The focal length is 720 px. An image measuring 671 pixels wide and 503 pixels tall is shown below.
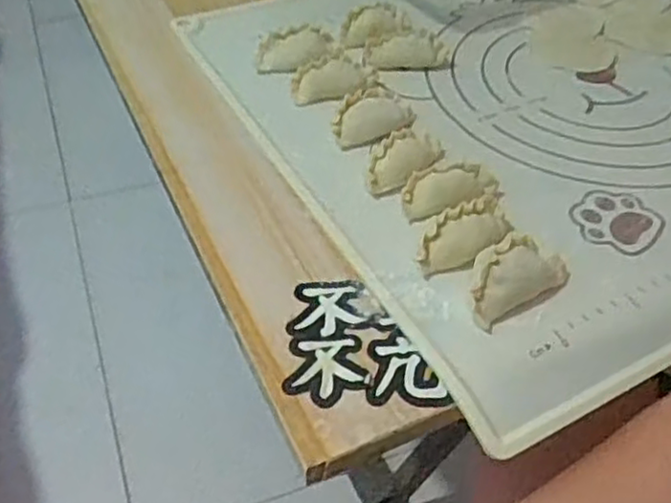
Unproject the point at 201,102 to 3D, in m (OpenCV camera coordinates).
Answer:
(-0.087, -0.097, 0.470)

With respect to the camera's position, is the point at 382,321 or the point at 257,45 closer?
the point at 382,321

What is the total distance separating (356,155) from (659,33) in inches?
10.88

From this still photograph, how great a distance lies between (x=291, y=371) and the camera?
0.328 meters

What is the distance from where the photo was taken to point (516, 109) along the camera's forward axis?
469 millimetres

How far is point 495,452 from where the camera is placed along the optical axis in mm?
303

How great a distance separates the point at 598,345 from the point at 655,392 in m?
0.040

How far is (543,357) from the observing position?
329mm

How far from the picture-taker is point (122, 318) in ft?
3.166

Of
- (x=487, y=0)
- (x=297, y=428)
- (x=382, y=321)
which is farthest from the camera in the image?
(x=487, y=0)

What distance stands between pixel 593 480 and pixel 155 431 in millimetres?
650

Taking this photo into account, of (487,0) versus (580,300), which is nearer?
(580,300)

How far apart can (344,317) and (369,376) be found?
36 mm

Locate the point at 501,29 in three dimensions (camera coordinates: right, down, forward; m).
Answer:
(0.128, -0.172, 0.548)

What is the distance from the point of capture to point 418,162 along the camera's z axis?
0.417m

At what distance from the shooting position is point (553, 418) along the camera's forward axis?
1.034ft

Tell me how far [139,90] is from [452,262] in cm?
24.2

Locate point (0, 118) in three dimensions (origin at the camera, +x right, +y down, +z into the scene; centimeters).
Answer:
(-65.6, -26.2, 143.7)

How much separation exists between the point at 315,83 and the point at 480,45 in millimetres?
146

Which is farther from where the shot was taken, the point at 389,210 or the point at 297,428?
the point at 389,210

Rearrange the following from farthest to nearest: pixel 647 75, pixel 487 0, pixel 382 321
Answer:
pixel 487 0
pixel 647 75
pixel 382 321

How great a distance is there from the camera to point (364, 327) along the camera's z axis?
343mm

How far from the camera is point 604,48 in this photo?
20.61 inches
